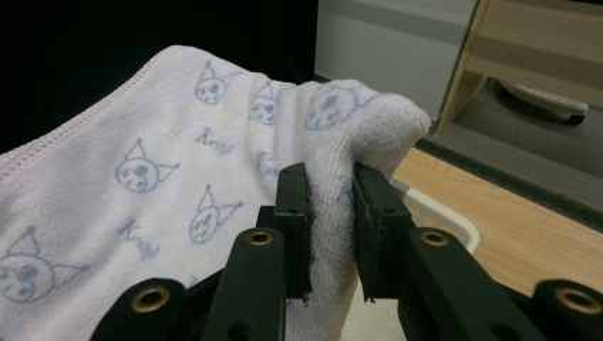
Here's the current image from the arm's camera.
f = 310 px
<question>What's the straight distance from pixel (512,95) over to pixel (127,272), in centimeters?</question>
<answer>199.5</answer>
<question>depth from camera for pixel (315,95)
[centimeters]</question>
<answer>12.1</answer>
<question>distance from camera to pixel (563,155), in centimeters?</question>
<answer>128.8</answer>
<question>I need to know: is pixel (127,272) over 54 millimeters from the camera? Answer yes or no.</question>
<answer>yes</answer>
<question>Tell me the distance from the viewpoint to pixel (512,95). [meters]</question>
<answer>1.647</answer>
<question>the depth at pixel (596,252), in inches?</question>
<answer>12.3</answer>
